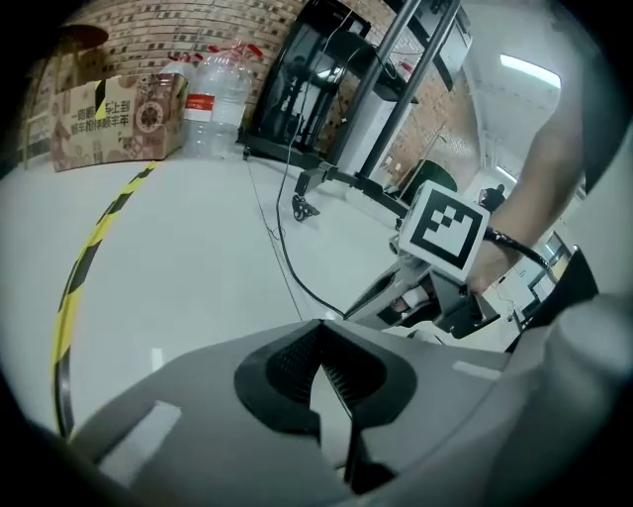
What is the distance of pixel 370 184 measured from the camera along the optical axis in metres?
0.621

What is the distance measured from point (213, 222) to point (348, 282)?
30.7 centimetres

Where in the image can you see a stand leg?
(313, 182)

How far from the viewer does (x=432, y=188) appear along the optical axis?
103mm

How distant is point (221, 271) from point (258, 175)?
0.445m

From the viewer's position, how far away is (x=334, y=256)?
344mm

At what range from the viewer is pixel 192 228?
23.5cm

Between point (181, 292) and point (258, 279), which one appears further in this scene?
point (258, 279)

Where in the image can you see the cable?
(284, 247)

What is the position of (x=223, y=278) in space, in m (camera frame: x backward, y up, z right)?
(-0.199, -0.043, -0.140)

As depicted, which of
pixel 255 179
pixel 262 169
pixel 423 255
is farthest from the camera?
pixel 262 169

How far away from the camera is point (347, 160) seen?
100.9cm

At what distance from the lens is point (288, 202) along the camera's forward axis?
0.447 metres

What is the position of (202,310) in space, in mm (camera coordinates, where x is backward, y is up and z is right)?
(-156, -78, -147)

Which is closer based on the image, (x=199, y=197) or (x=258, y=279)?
(x=258, y=279)

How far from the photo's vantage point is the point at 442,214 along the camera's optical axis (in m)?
0.100

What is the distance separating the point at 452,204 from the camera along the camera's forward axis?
0.315 feet

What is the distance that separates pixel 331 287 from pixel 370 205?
59.6 cm

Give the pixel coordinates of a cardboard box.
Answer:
(104, 120)

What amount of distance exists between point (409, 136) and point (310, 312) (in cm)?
222.7
